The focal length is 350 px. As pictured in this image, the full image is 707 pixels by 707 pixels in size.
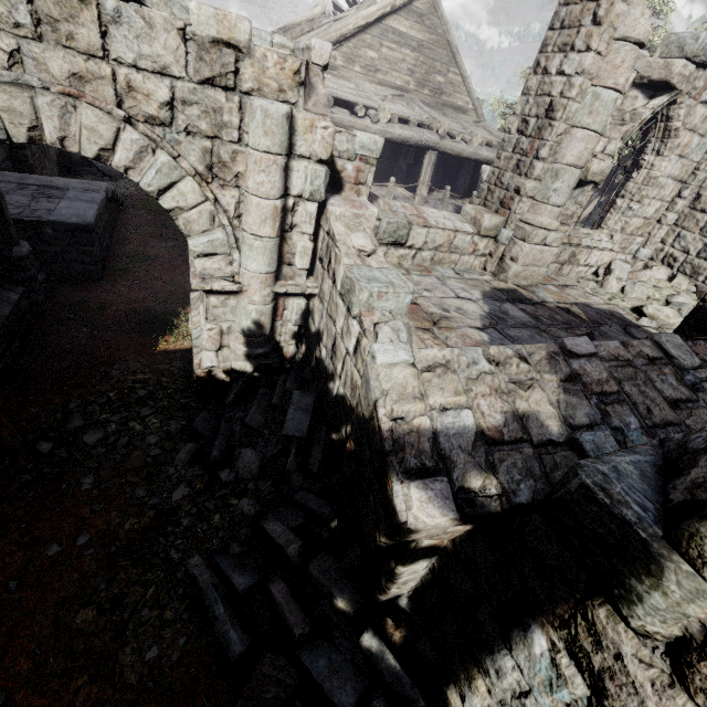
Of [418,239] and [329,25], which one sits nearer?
[418,239]

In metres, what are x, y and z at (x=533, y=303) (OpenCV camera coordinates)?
(3.68, -1.03, 7.25)

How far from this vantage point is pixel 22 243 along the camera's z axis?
656cm

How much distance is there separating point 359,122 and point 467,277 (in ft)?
22.0

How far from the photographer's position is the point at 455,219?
7691mm

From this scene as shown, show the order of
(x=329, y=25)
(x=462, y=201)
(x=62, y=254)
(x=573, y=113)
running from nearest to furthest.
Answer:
1. (x=573, y=113)
2. (x=62, y=254)
3. (x=329, y=25)
4. (x=462, y=201)

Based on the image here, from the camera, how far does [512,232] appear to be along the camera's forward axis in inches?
301

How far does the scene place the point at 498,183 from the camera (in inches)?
305

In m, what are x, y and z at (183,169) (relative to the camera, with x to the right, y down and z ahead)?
(-2.01, -2.18, 4.19)

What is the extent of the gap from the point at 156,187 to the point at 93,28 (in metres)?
1.39

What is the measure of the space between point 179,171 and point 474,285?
18.3 ft

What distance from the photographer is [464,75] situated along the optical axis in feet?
45.0

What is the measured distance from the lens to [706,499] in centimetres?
152

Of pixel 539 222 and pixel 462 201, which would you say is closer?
pixel 539 222

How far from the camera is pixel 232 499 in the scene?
178 inches

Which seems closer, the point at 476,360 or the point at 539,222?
the point at 476,360

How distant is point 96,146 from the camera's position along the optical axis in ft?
12.3

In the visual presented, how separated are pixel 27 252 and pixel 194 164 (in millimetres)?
4670

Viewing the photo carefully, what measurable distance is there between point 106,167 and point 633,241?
20.4 m

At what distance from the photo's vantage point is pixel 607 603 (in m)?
1.73

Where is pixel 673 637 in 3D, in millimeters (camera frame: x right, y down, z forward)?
(1346, 1198, 1488)

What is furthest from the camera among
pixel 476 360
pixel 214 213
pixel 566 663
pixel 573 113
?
pixel 573 113

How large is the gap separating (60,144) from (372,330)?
380 centimetres
